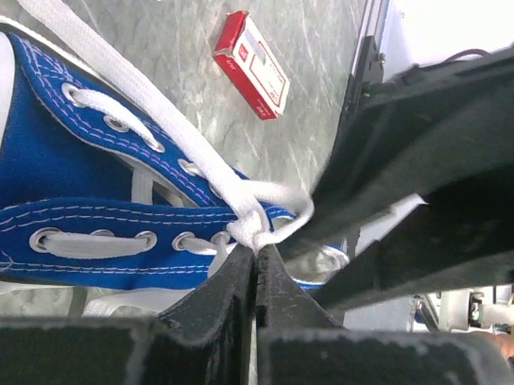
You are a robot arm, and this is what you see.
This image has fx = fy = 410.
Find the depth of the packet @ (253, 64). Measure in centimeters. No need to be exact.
Depth: 28 centimeters.
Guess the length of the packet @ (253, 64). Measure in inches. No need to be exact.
I'd put the packet @ (253, 64) at 3 inches.
